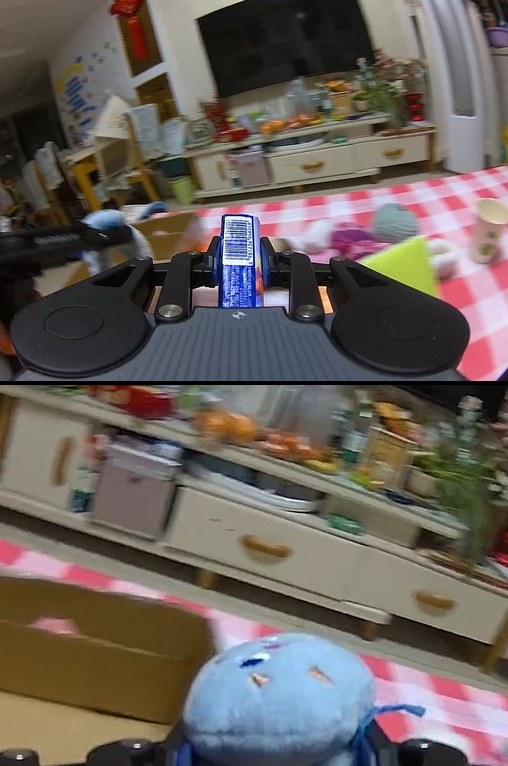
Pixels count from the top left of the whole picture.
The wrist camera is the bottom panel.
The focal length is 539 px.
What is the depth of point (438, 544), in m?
1.51
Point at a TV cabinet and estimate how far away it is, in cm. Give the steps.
Location: (284, 535)
Opposite edges: (236, 578), (275, 459)
Span in pixels = √((275 − 236)² + (578 − 459)²) = 125 px
Actual span ≈ 33.4 cm
Depth = focal length × actual span / span in pixels = 539 × 33.4 / 125 = 144.0 cm
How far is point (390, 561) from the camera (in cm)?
144.1
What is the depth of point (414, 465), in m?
1.52
